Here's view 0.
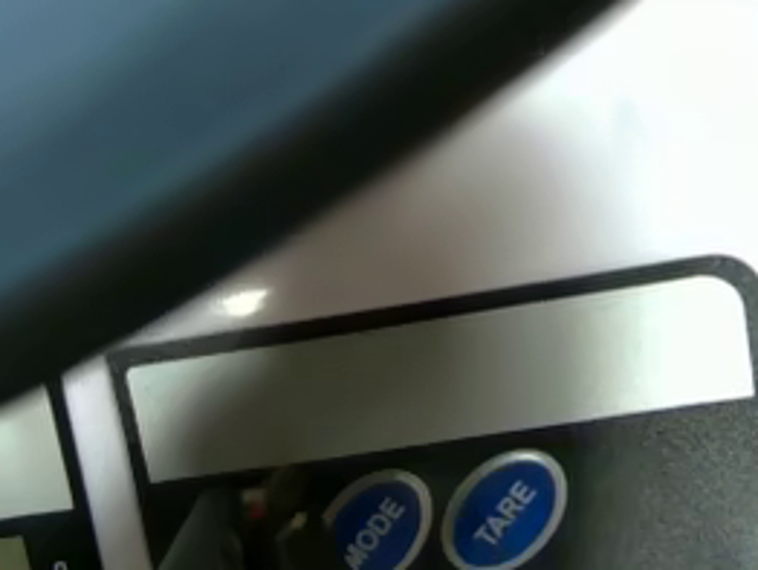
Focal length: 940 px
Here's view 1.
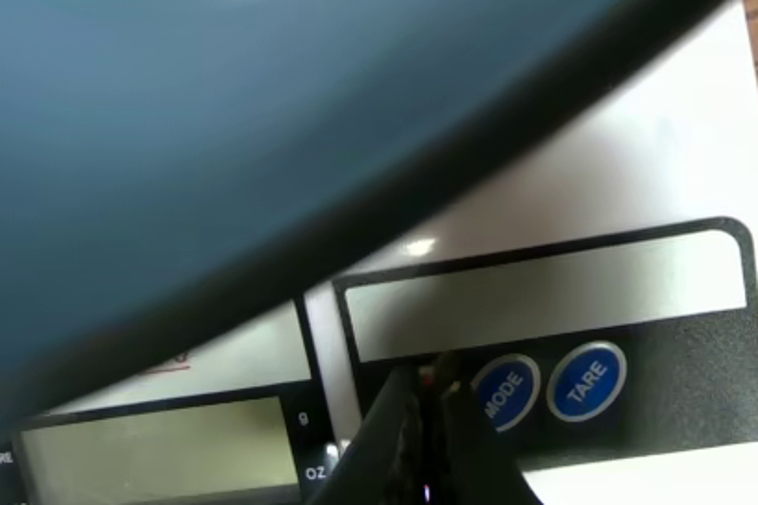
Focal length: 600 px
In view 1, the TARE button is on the right.
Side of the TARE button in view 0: right.
